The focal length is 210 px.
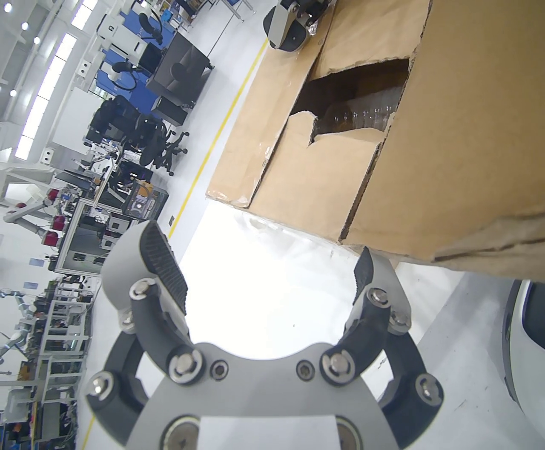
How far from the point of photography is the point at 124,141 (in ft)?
9.43

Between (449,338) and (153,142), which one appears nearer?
(449,338)

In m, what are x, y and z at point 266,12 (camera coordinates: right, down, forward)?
(0.019, -2.785, 2.464)

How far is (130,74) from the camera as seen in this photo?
10.369 feet

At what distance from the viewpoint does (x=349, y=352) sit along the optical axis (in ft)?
0.21

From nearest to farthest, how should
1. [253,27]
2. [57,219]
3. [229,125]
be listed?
[229,125] < [253,27] < [57,219]

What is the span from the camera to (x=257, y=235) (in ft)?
1.48

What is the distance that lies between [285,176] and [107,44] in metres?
4.18

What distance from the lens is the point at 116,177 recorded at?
2.81 m

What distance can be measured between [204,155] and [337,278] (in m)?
2.38

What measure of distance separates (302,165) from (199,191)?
2099 mm

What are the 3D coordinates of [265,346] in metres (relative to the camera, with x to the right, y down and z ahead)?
(0.000, 0.212, 0.356)

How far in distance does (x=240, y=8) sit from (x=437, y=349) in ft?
16.38

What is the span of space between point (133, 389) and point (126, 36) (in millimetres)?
4281

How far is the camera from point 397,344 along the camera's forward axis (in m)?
0.07

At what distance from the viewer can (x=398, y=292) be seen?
84 mm

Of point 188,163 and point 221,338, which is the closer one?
point 221,338

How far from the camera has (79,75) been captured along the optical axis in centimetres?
417.6

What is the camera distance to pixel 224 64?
2891 mm

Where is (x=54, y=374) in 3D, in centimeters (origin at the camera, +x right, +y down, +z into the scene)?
(-359.1, 251.3, 305.6)

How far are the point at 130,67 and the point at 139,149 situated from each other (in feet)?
3.92

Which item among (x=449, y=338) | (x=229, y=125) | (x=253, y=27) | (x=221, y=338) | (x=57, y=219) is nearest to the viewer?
(x=449, y=338)

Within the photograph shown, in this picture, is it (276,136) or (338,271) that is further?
(338,271)
